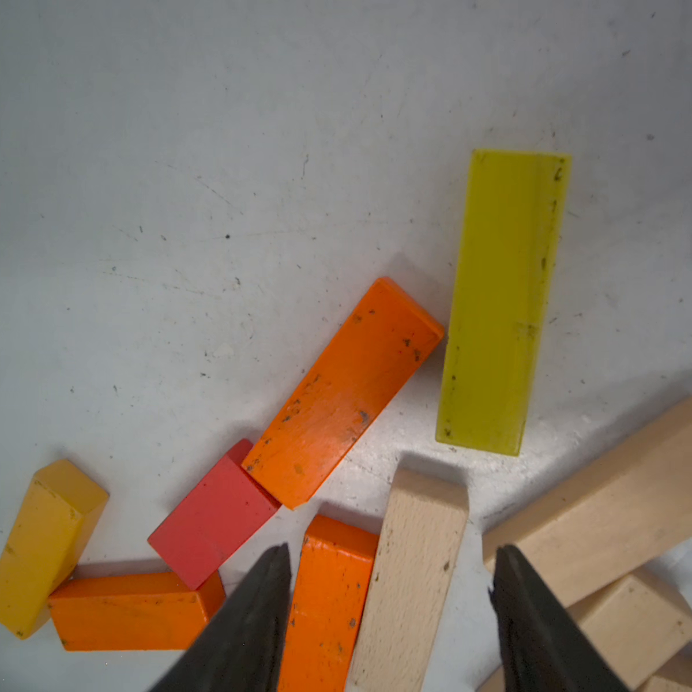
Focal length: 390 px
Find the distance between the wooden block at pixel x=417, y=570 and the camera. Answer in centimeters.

Around 14.4 cm.

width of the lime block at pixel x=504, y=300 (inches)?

Around 1.1 in.

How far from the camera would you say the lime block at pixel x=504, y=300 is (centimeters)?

Around 12.1 cm.

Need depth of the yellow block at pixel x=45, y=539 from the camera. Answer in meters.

Around 0.177 m.

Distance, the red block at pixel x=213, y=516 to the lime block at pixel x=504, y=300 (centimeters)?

Around 13.7 cm.

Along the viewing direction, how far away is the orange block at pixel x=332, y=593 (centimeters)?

Around 15.3 cm.

